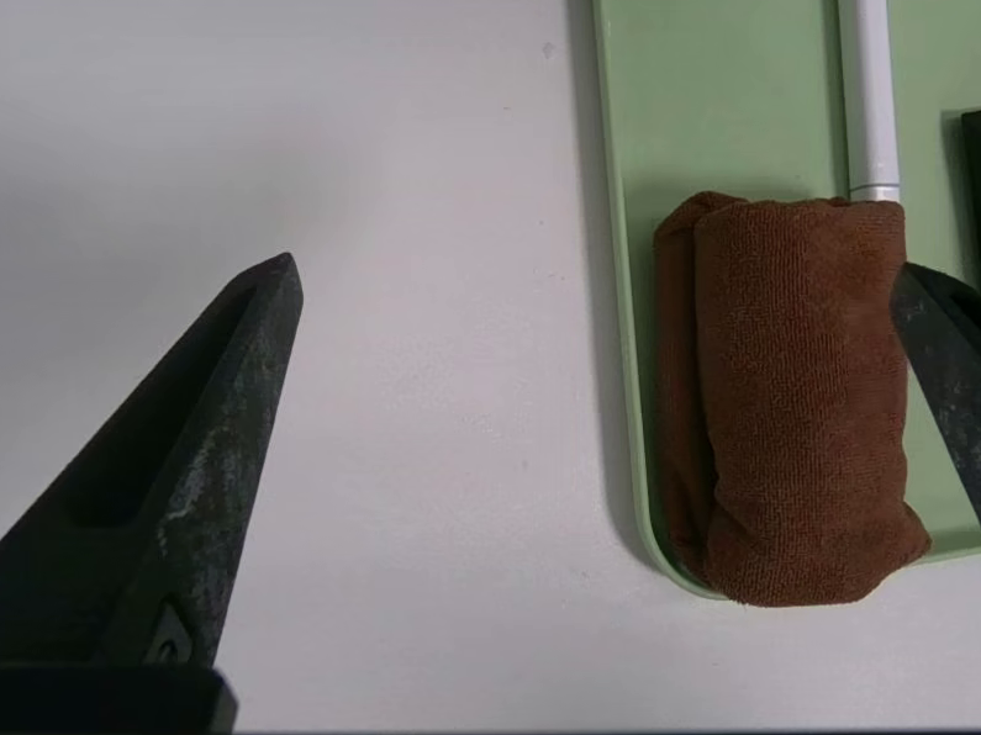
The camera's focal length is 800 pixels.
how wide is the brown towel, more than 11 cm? no
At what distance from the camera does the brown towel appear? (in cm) 23.7 cm
